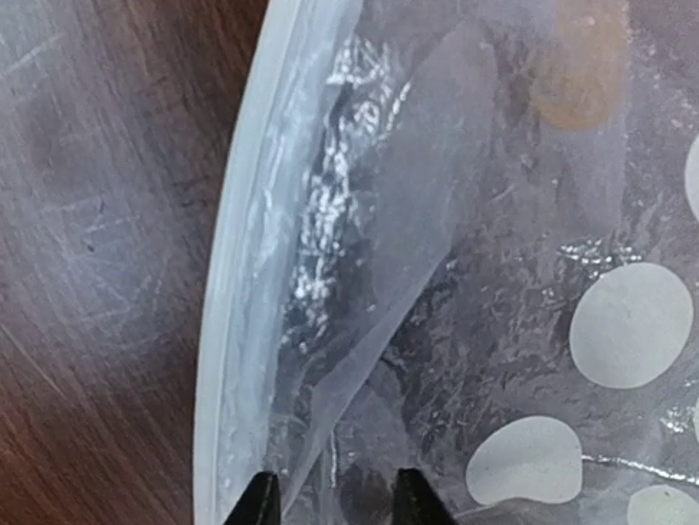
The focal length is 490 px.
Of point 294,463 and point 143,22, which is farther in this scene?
point 294,463

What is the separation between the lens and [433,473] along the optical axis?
0.10 m

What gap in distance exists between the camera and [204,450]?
0.333 ft

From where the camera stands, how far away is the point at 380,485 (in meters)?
0.10

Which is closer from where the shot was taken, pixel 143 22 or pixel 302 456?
pixel 143 22

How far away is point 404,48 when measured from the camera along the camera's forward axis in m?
0.08

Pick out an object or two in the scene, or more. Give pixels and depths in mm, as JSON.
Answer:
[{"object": "zip-top bag", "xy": [554, 179], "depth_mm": 85}, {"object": "zipper", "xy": [258, 179], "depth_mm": 83}]

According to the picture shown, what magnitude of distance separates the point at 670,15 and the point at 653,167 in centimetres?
3.4

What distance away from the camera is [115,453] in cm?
10.1

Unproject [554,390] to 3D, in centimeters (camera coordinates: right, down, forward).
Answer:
(4.3, 2.7, 9.5)

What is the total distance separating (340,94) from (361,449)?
0.07 metres

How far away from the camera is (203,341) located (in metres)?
0.09

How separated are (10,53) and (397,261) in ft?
0.29

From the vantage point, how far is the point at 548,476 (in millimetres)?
102

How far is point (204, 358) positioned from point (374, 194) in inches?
1.85

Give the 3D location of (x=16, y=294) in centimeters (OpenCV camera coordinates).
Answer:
(-7.2, 0.8, 8.9)

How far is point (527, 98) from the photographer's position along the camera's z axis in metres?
0.08
